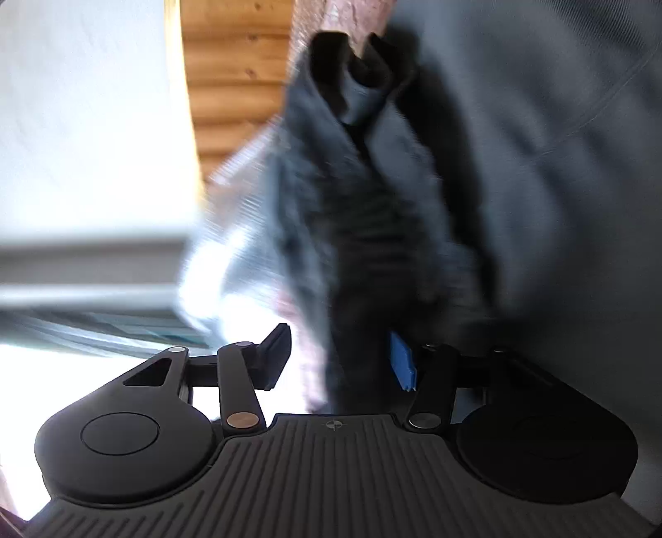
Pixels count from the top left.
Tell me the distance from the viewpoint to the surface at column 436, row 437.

It's about 0.050 m away.

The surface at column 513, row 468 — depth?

Maybe 0.039 m.

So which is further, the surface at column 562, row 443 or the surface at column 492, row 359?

The surface at column 492, row 359 is farther.

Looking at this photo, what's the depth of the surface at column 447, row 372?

Close to 0.075 m.

